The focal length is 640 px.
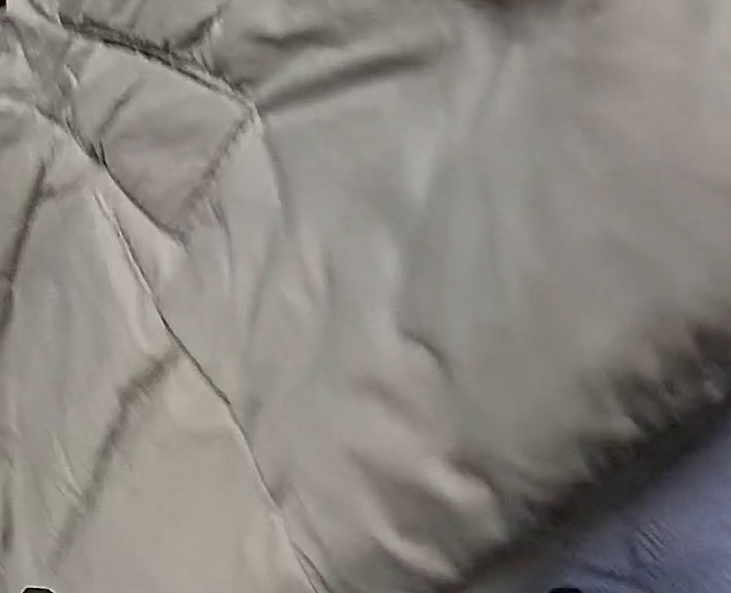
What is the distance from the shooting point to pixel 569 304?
9.3cm

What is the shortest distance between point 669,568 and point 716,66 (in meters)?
0.082

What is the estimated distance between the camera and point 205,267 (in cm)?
15.5

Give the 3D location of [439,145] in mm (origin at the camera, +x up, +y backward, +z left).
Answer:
(28, -114, -14)

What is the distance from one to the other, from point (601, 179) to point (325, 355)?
0.205ft

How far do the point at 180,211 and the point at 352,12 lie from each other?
0.226 ft

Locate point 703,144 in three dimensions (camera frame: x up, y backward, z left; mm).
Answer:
(24, -80, -48)

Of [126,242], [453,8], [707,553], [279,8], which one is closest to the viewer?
[707,553]

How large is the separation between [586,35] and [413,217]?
0.046 meters

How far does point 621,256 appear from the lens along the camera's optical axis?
88 millimetres

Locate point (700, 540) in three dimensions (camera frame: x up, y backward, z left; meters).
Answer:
(-0.038, -0.091, -0.059)

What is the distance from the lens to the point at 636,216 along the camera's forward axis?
87 mm

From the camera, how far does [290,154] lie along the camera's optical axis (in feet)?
0.453

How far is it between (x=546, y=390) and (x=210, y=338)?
0.289 ft

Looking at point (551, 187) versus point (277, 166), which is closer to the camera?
point (551, 187)

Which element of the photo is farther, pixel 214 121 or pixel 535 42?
pixel 214 121

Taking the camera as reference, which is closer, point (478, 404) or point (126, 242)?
point (478, 404)

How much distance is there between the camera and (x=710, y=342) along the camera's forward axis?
0.264 ft

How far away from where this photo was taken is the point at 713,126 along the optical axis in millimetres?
79

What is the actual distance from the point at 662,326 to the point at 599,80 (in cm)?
4.0

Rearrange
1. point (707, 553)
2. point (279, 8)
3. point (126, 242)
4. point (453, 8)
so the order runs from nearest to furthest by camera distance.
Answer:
1. point (707, 553)
2. point (453, 8)
3. point (279, 8)
4. point (126, 242)

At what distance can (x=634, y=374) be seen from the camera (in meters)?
0.087

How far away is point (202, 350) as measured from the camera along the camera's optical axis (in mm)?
154
